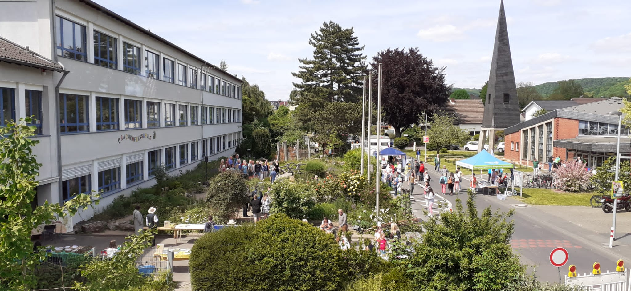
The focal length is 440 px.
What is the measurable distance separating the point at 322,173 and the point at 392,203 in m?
10.4

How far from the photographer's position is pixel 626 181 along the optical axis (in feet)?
64.5

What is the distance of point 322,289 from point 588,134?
1256 inches

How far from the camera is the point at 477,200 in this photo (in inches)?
900

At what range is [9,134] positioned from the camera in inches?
221

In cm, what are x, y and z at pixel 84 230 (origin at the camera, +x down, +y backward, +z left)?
(291, -1510, 789)

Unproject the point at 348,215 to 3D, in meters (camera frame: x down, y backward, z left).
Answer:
(2.75, -17.31, -1.30)

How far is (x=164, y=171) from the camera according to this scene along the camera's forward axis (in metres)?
24.2

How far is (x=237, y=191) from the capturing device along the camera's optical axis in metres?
16.5

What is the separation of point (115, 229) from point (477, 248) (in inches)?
484

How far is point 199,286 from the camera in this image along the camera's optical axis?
31.4 ft

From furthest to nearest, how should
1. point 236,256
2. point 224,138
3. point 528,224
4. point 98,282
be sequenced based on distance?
point 224,138 → point 528,224 → point 236,256 → point 98,282

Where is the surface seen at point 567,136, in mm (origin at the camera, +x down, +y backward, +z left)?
(-707, -34375, -19624)

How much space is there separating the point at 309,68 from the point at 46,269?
4628 centimetres

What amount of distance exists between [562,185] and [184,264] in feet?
72.8

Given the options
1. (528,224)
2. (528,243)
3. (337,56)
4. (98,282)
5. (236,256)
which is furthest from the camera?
(337,56)

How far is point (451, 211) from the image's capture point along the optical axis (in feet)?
31.1

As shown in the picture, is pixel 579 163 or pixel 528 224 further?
pixel 579 163

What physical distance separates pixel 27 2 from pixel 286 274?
13332 millimetres

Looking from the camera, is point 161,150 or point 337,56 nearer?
point 161,150

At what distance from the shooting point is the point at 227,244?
9.86m

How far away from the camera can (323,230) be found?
10102mm

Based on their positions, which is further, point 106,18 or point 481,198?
point 481,198
